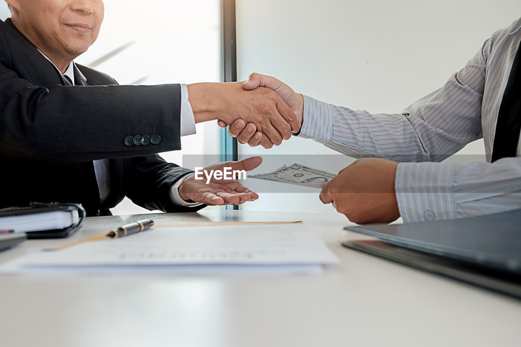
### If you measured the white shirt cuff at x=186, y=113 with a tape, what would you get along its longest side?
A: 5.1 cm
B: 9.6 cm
B

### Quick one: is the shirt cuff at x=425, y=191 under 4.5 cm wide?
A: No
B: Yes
A

